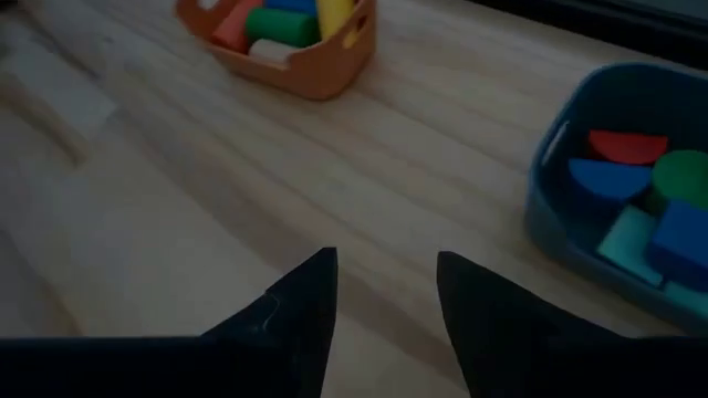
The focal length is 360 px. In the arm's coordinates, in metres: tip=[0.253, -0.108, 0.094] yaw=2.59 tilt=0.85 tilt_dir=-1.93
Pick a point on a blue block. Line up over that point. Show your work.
Blue block: pixel (677, 252)
Going straight down, the gripper lands at: (417, 318)
Gap right in the image: about 0.117 m
Gap up in the image: about 0.018 m
Image right, in the arm's axes = (cos(yaw), sin(yaw)) = (cos(2.59), sin(2.59)) = (-0.852, 0.524)
Image up, in the arm's axes = (-sin(yaw), cos(yaw)) = (-0.524, -0.852)
Move = gap right * image right + gap up * image up = 0.117 * (-0.852, 0.524) + 0.018 * (-0.524, -0.852) = (-0.109, 0.046) m
Target = tip + move = (0.253, -0.108) + (-0.109, 0.046) = (0.144, -0.062) m
Distance to move = sqrt((-0.109)^2 + 0.046^2) = 0.118 m
Lined up before moving (within 0.02 m)? 0.118 >= 0.02, so no
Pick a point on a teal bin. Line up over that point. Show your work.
Teal bin: pixel (645, 98)
Going straight down, the gripper lands at: (417, 318)
Gap right in the image: about 0.132 m
Gap up in the image: about 0.102 m
Image right, in the arm's axes = (cos(yaw), sin(yaw)) = (cos(2.59), sin(2.59)) = (-0.852, 0.524)
Image up, in the arm's axes = (-sin(yaw), cos(yaw)) = (-0.524, -0.852)
Move = gap right * image right + gap up * image up = 0.132 * (-0.852, 0.524) + 0.102 * (-0.524, -0.852) = (-0.166, -0.018) m
Target = tip + move = (0.253, -0.108) + (-0.166, -0.018) = (0.087, -0.126) m
Distance to move = sqrt((-0.166)^2 + (-0.018)^2) = 0.167 m
Lined up before moving (within 0.02 m)? 0.167 >= 0.02, so no
